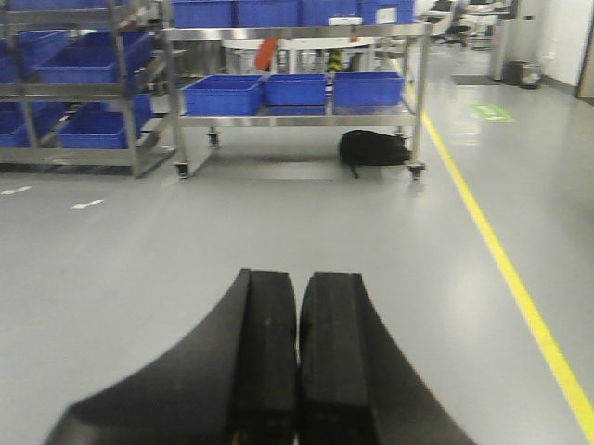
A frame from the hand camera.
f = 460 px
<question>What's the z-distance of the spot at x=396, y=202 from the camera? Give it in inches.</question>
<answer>Around 97.2 in.</answer>
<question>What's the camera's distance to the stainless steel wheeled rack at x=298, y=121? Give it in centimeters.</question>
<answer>Close to 269.2 cm.</answer>
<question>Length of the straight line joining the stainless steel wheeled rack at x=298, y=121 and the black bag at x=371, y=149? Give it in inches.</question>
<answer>Somewhere around 22.7 in.</answer>
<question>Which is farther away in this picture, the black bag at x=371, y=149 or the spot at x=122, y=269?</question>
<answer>That's the black bag at x=371, y=149.</answer>
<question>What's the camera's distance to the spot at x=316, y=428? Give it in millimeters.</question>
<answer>I'd estimate 76 mm.</answer>
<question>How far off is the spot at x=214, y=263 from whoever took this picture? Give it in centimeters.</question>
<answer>I'd say 193.4 cm.</answer>
